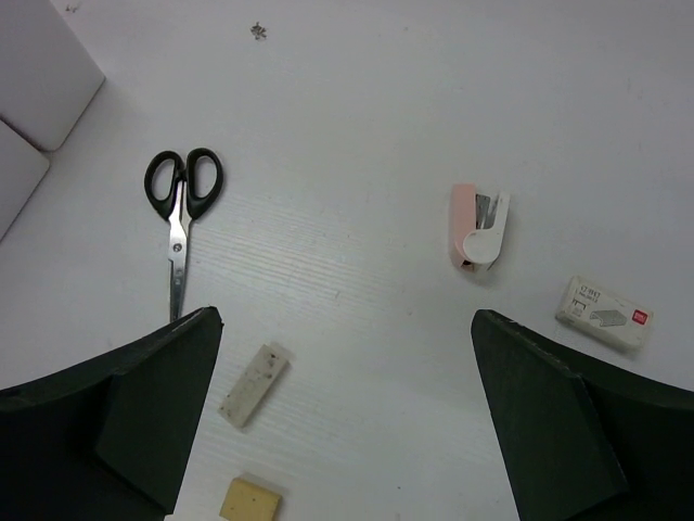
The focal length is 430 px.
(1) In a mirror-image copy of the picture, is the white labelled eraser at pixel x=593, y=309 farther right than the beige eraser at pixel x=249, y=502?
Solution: no
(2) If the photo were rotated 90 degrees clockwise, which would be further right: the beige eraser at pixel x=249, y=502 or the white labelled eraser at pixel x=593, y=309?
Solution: the white labelled eraser
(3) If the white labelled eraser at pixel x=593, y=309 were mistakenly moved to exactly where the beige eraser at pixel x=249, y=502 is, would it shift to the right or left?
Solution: left
